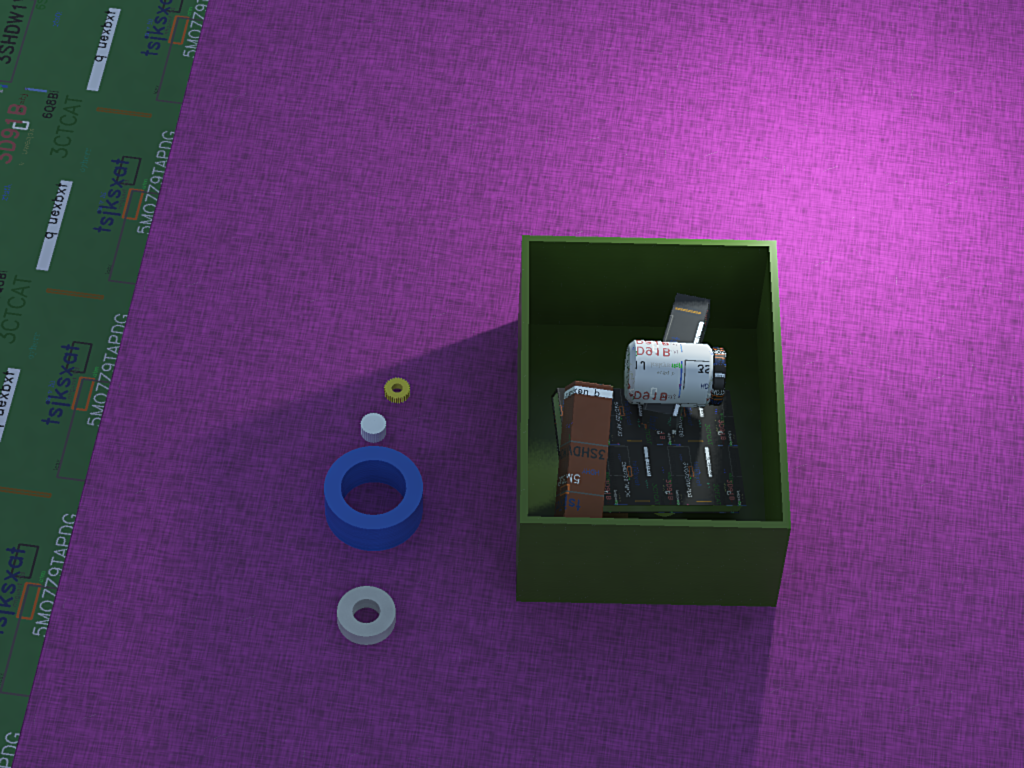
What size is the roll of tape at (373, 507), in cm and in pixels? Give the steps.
True size ≈ 12.4 cm
Edge pixels: (373, 446), (373, 550)
Size in the image = 550 - 446 = 104 px
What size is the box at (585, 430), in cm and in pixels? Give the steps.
True size ≈ 15.3 cm
Edge pixels: (578, 517), (589, 383)
Size in the image = √((589 - 578)² + (517 - 383)²) = 134 px
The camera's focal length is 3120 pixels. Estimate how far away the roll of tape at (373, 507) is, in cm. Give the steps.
Depth = focal length · true size / size in the image = 3120 · 12.4 / 104 = 372.0 cm
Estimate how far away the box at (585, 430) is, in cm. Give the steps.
Depth = focal length · true size / size in the image = 3120 · 15.3 / 134 = 356.2 cm
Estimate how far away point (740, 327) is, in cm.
380.5
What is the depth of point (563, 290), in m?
3.75
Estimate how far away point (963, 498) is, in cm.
367.9
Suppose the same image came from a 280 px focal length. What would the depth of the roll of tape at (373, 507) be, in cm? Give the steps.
Depth = focal length · true size / size in the image = 280 · 12.4 / 104 = 33.4 cm
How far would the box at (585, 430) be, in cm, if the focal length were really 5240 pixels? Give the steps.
Depth = focal length · true size / size in the image = 5240 · 15.3 / 134 = 598.3 cm
